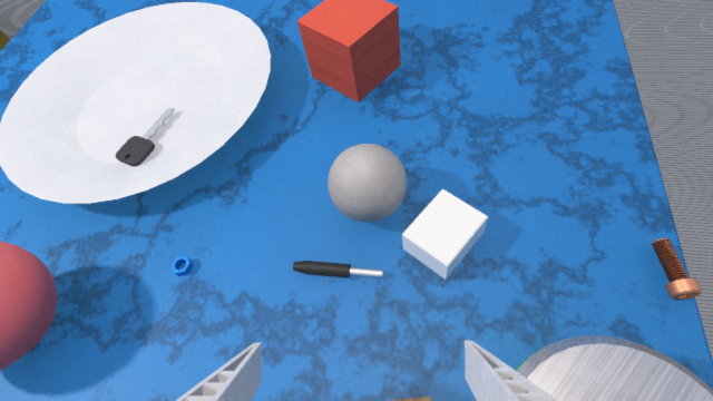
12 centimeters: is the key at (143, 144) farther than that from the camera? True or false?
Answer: true
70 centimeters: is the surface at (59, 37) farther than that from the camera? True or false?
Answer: false
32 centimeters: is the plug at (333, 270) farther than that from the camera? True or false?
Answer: false
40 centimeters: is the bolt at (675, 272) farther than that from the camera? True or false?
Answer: false
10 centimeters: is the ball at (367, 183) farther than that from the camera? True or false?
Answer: true
